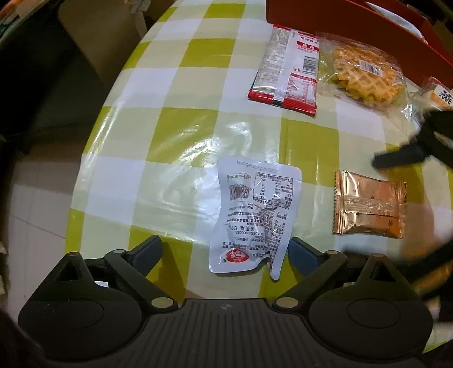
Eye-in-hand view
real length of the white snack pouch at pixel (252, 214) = 8.4cm
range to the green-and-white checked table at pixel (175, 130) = 17.4cm
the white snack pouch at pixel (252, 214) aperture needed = 5.5cm
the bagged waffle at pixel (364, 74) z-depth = 15.2cm
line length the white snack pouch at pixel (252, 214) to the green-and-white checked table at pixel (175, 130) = 9.7cm
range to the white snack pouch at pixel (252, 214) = 15.0cm
